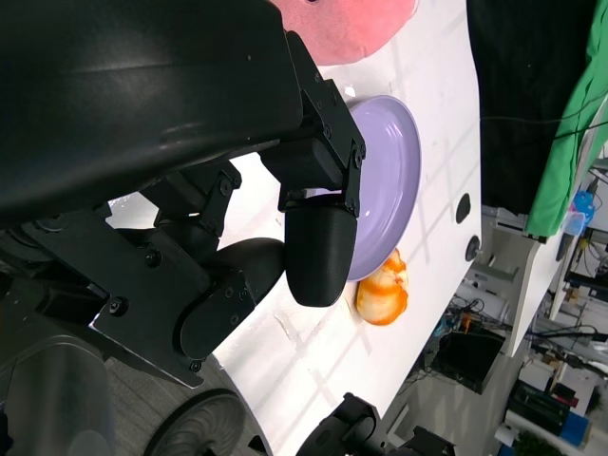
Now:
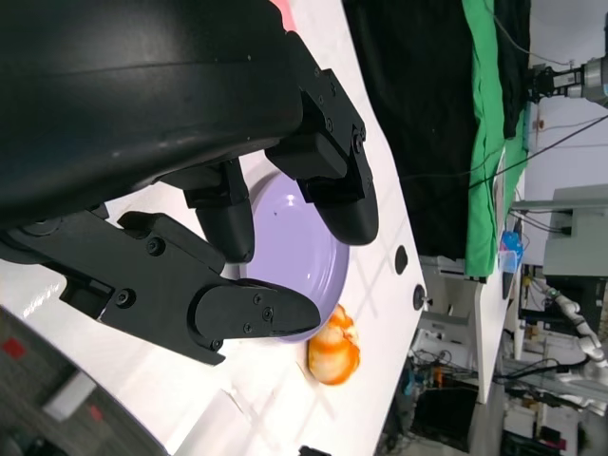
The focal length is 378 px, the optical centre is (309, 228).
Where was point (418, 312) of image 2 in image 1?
[468, 263]
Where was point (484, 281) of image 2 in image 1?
[543, 241]
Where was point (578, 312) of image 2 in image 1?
out of view
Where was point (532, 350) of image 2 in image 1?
[567, 311]
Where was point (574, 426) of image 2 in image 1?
[590, 388]
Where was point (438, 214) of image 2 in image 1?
[510, 163]
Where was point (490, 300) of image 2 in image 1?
[543, 260]
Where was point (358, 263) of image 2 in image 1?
[420, 207]
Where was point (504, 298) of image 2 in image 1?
[558, 260]
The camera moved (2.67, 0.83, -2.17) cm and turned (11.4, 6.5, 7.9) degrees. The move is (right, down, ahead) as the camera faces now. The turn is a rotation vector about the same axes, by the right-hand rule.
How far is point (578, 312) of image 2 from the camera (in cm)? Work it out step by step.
In image 1: out of view, so can't triangulate
Estimated depth ≈ 212.0 cm
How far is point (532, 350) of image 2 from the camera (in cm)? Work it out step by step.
In image 1: (567, 311)
Lens distortion: small
With the camera's turn undone = (567, 311) rotated by (-11.4, -6.5, -7.9) degrees = (534, 351)
Parallax in x = 534 − 532 = 2 px, too small to triangulate
Estimated depth ≈ 455.1 cm
